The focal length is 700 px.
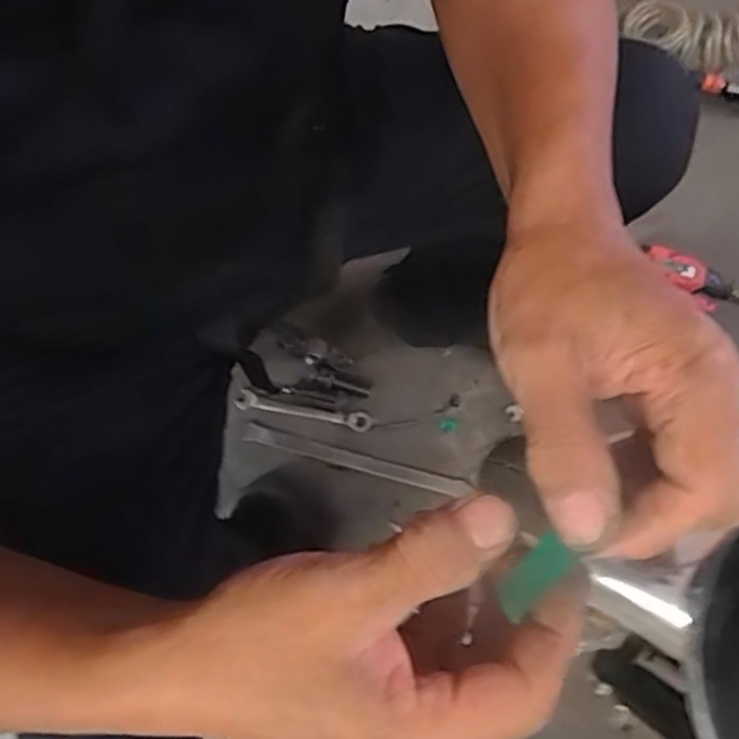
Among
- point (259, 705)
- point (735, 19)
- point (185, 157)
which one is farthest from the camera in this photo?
point (735, 19)

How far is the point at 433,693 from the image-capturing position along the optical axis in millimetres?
218

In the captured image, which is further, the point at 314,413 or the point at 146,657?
the point at 314,413

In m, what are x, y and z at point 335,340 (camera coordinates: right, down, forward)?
(-0.044, -0.037, 0.903)

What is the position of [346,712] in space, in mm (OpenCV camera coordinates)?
(-7, 104, 213)

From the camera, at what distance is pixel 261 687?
0.22 metres

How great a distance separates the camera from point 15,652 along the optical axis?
9.97 inches

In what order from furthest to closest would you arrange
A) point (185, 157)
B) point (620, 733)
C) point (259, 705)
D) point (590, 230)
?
point (620, 733) → point (185, 157) → point (590, 230) → point (259, 705)

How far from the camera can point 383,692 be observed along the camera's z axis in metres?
0.22

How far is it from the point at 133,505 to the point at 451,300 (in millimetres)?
439

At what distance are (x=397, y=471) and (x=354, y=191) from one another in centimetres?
43.0

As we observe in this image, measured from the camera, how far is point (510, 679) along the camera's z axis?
221mm

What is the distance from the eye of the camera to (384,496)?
2.842 ft

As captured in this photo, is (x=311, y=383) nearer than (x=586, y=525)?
No

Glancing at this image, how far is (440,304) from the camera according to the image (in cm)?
77.3

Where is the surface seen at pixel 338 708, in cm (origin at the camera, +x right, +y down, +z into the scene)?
(-0.9, 10.3, 21.3)

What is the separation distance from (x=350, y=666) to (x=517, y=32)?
0.28m

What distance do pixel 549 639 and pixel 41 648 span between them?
0.18m

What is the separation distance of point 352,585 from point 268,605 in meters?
0.03

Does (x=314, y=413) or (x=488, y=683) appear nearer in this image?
(x=488, y=683)

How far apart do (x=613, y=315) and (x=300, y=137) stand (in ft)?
0.82

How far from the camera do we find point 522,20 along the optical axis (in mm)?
327

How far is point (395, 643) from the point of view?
23.0 centimetres
